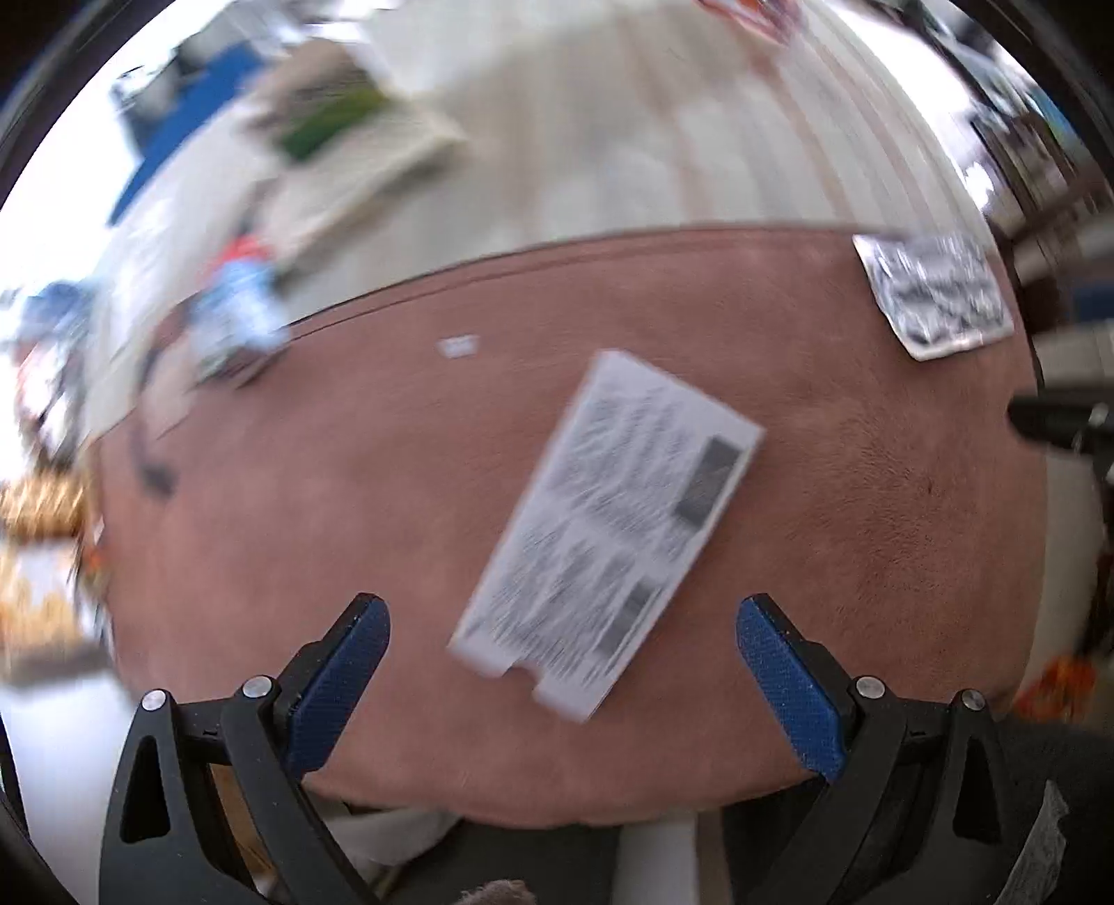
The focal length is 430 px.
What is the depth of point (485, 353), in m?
0.180
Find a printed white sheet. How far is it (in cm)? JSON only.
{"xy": [612, 529], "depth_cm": 16.6}
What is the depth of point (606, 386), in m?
0.168
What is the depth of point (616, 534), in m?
0.166
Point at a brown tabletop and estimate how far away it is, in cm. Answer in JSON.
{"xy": [362, 501], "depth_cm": 19.6}
